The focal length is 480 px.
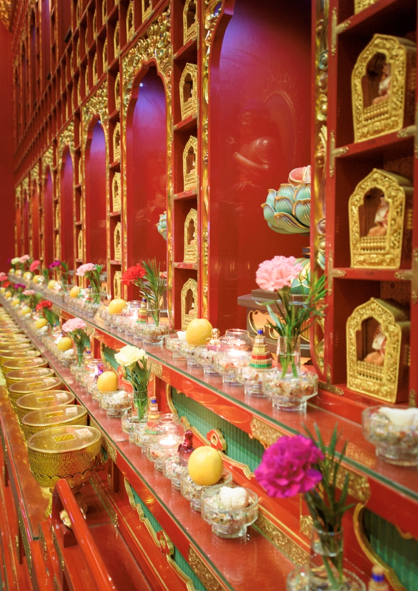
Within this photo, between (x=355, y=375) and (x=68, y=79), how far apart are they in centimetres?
392

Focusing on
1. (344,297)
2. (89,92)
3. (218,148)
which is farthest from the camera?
(89,92)

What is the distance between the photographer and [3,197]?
9.10 m

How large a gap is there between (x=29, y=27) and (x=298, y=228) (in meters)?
6.96

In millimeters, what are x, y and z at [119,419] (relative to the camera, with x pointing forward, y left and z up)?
(1943, 359, -498)

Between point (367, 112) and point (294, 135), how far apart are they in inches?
36.6

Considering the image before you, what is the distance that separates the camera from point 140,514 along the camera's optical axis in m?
1.74

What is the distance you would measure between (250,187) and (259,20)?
1.96ft

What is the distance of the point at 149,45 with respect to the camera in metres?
2.17

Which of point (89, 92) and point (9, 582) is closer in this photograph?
point (9, 582)

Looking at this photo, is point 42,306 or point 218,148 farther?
point 42,306

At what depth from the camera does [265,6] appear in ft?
5.64

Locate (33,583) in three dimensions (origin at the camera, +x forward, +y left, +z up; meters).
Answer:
(1.52, 0.55, -0.91)

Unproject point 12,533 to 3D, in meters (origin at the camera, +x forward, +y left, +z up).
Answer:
(2.10, 0.86, -1.04)

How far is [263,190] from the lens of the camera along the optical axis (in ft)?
5.81

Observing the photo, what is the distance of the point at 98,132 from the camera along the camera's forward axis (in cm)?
364

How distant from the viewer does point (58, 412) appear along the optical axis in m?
2.08

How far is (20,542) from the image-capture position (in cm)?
190

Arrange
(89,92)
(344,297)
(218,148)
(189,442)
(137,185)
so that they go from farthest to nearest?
(89,92) > (137,185) > (218,148) > (189,442) > (344,297)

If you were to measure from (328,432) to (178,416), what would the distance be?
0.95m

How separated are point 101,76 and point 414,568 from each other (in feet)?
9.94

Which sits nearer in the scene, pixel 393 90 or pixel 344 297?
pixel 393 90

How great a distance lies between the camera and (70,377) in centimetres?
262
